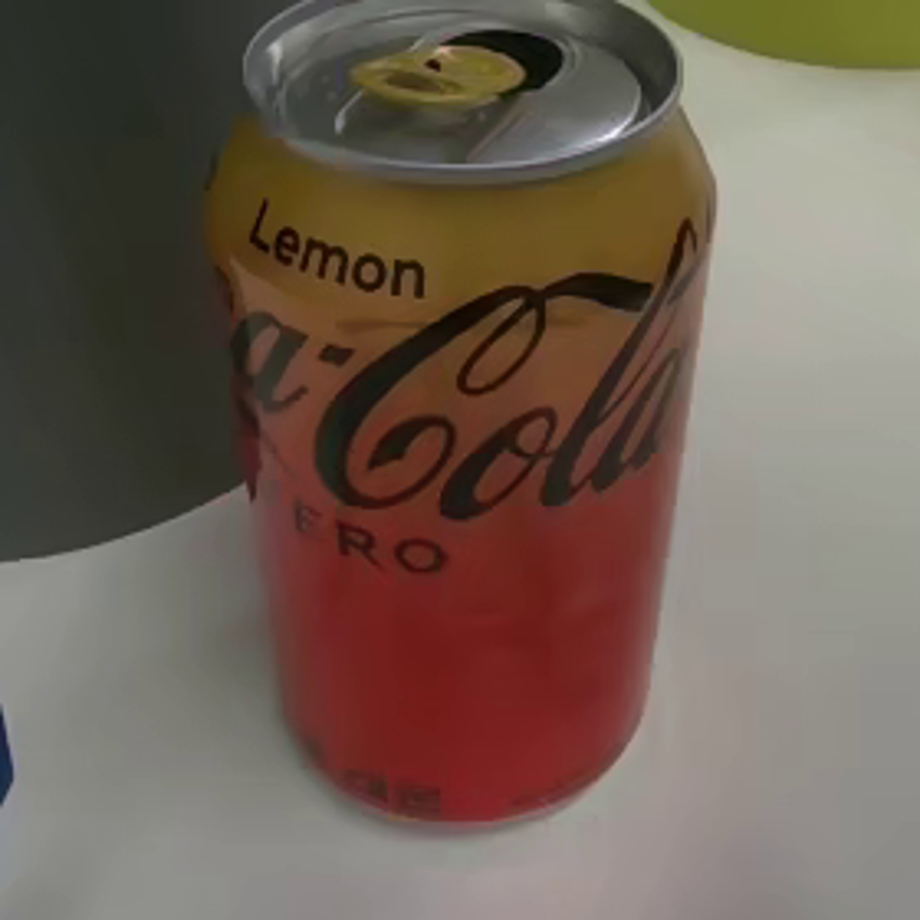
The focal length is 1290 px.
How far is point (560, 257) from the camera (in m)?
0.14
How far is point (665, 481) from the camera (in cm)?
18.2
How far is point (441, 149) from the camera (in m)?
0.14
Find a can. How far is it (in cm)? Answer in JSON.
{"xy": [464, 395], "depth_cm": 14.8}
